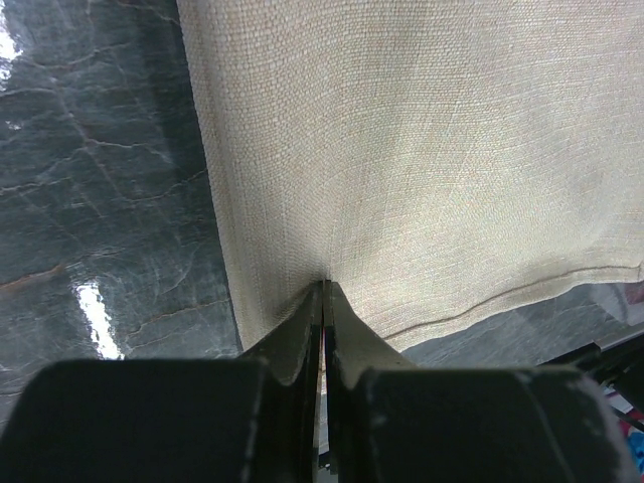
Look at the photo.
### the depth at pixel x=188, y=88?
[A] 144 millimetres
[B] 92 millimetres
B

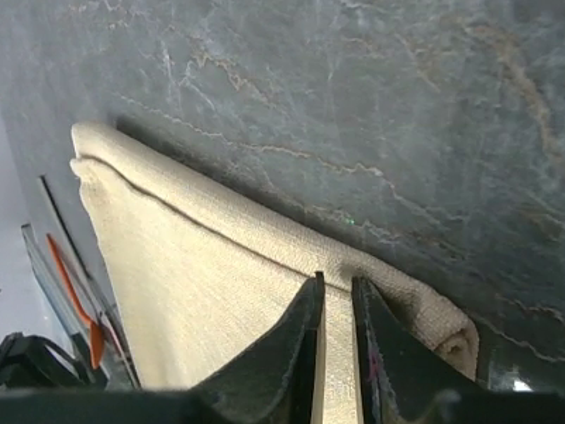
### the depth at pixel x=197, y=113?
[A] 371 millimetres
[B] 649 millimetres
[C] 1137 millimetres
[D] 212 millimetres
D

